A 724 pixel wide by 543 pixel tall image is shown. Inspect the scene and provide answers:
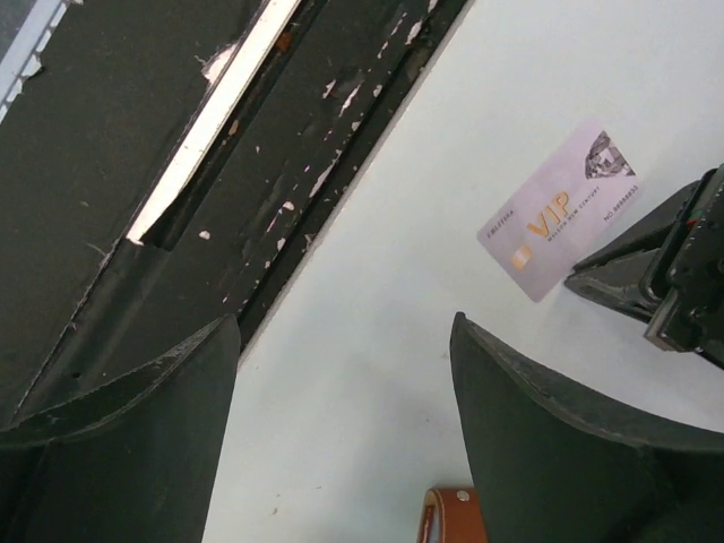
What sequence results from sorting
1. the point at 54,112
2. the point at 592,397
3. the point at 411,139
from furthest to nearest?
the point at 411,139
the point at 54,112
the point at 592,397

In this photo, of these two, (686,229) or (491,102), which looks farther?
(491,102)

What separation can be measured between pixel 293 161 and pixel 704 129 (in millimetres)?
222

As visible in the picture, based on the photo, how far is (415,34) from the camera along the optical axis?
0.217m

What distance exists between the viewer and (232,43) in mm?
196

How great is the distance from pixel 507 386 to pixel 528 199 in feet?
0.562

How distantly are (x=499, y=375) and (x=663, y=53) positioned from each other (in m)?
0.234

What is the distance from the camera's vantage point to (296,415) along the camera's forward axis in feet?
0.791

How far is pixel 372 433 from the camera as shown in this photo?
0.253 meters

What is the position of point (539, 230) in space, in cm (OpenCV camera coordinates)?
(9.1, -2.1, 25.3)

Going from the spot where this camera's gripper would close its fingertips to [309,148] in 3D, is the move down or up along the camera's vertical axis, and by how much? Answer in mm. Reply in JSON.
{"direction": "up", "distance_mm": 71}

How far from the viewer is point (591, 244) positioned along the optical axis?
262 millimetres

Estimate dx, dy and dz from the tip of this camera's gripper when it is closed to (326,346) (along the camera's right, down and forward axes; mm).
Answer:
(-12, 20, 88)

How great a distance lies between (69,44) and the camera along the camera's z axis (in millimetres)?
182

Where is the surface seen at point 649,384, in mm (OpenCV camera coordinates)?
(170, 67, 291)

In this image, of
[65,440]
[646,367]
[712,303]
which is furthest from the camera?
[646,367]

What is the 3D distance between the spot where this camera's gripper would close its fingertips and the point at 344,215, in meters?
0.089

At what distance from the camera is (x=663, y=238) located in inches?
7.76

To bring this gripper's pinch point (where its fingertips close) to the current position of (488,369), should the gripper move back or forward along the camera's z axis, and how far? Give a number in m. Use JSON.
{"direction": "back", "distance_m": 0.040}

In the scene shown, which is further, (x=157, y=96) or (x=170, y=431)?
(x=157, y=96)

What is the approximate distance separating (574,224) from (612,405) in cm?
19.2

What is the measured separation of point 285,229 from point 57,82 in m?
0.106

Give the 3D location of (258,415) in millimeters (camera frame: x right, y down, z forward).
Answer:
(-51, 70, 236)

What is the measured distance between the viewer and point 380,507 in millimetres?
263

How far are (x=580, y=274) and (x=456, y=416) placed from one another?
9.8cm

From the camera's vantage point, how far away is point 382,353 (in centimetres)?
24.5
